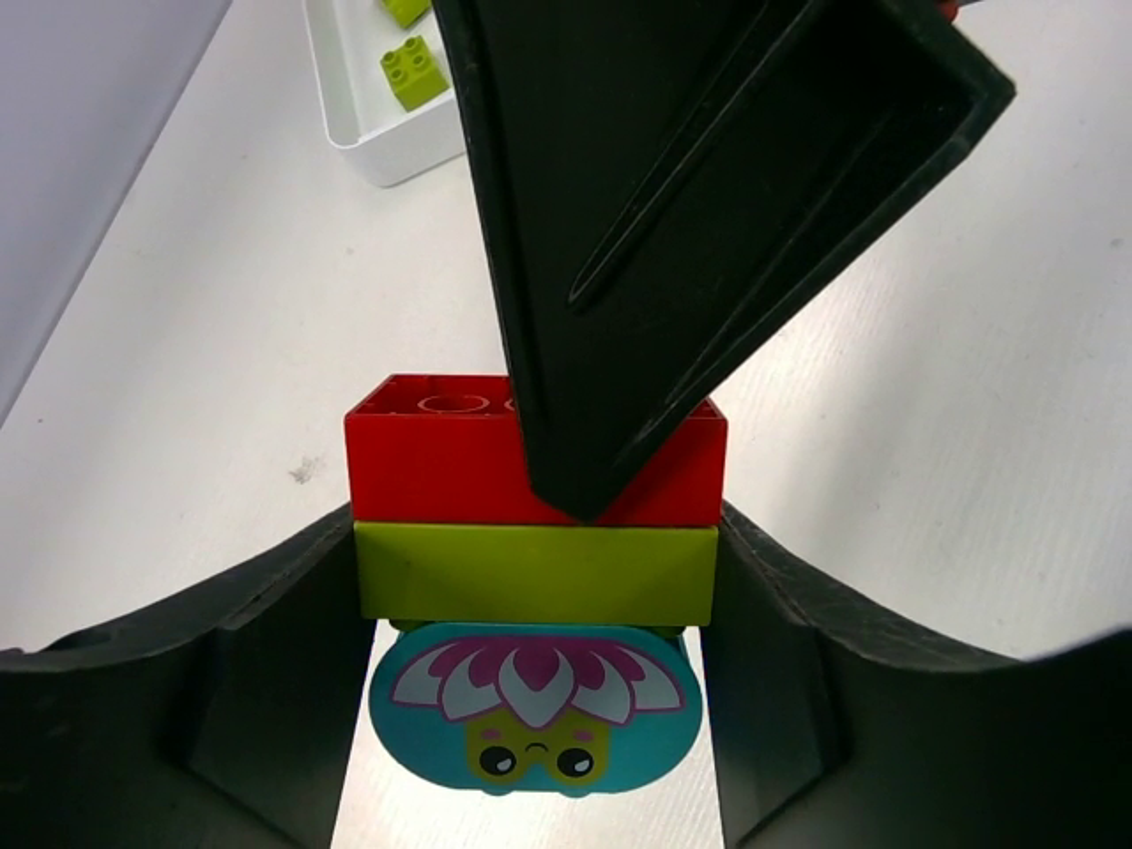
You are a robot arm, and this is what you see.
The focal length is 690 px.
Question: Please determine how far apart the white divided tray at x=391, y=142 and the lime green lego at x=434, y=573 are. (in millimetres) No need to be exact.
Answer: 348 millimetres

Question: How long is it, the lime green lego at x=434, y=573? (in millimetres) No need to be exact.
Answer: 62 millimetres

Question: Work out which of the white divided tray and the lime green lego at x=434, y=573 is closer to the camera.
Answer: the lime green lego

